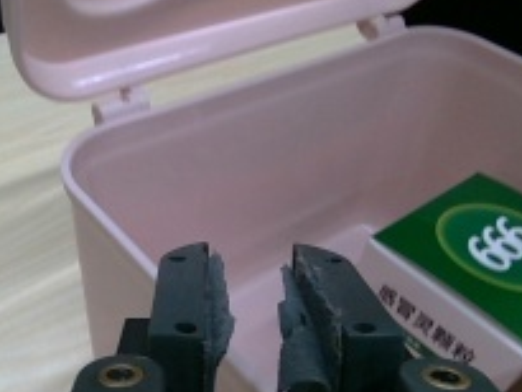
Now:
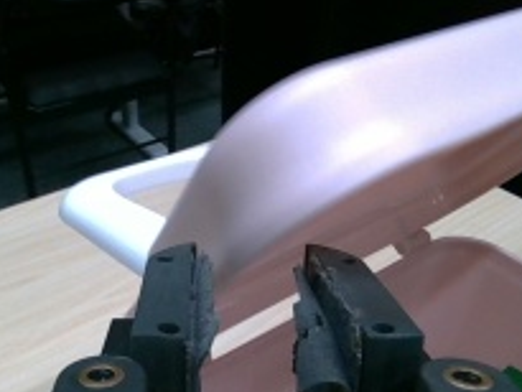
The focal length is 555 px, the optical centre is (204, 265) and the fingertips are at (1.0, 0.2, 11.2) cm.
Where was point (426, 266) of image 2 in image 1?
[396, 60]
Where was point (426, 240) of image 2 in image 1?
[398, 28]
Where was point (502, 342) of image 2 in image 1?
[474, 151]
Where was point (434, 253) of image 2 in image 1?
[405, 46]
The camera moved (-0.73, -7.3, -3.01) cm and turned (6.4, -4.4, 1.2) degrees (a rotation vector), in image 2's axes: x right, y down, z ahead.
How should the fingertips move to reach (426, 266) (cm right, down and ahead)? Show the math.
In image 1: (396, 60)
Lens distortion: small
With the camera's turn undone = (396, 60) rotated by (-6.4, 4.4, -1.2) degrees = (434, 119)
Disparity in y = 119 - 266 = -147 px
Pixels from centre = 119 - 265 = -146 px
Depth = (focal length * move down - pixels from centre * move ahead) / disparity = (555 * (-7.3) - (-146) * (-3.01)) / (-147) = (-4051.5 - 439.46) / (-147) = -4490.96 / (-147) = 30.6 cm
Right of the camera = (x - centre x) * depth / focal length = (426 - 204) * 30.6 / 555 = 12.2 cm
Down from the camera = (y - centre y) * depth / focal length = (266 - 265) * 30.6 / 555 = 0.1 cm
From the fingertips = (right, down, depth) - fingertips = (12.2, 0.1, 30.6) - (1.0, 0.2, 11.2) = (11.2, -0.1, 19.4) cm
Would closing now pinch that exact spot? no
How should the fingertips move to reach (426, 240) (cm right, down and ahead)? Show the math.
In image 1: (398, 28)
Lens distortion: small
With the camera's turn undone = (398, 28) rotated by (-6.4, 4.4, -1.2) degrees = (434, 88)
Disparity in y = 88 - 240 = -152 px
Pixels from centre = 88 - 265 = -177 px
Depth = (focal length * move down - pixels from centre * move ahead) / disparity = (555 * (-7.3) - (-177) * (-3.01)) / (-152) = (-4051.5 - 532.77) / (-152) = -4584.27 / (-152) = 30.2 cm
Right of the camera = (x - centre x) * depth / focal length = (426 - 204) * 30.2 / 555 = 12.1 cm
Down from the camera = (y - centre y) * depth / focal length = (240 - 265) * 30.2 / 555 = -1.4 cm
From the fingertips = (right, down, depth) - fingertips = (12.1, -1.4, 30.2) - (1.0, 0.2, 11.2) = (11.1, -1.6, 19.0) cm
Would closing now pinch that exact spot? no
